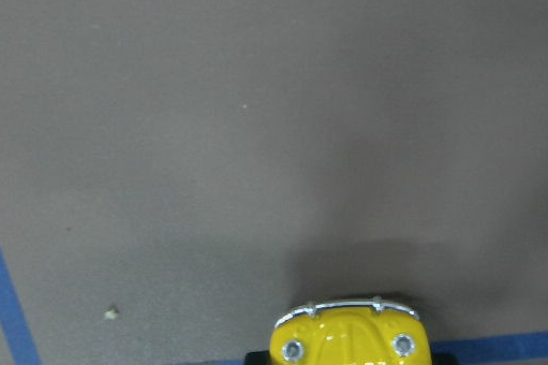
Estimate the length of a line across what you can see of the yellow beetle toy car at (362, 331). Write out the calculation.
Actual span ≈ 4.3 cm
Edges: (272, 331), (425, 331)
Span in pixels = 425 − 272 = 153 px
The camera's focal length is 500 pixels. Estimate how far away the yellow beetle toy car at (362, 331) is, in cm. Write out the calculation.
Distance = focal length × actual span ÷ span in pixels = 500 × 4.3 ÷ 153 = 14.1 cm
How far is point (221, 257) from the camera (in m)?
0.163
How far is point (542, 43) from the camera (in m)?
0.139
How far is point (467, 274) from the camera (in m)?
0.157
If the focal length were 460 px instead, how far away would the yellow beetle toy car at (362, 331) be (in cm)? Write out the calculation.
Distance = focal length × actual span ÷ span in pixels = 460 × 4.3 ÷ 153 = 12.9 cm
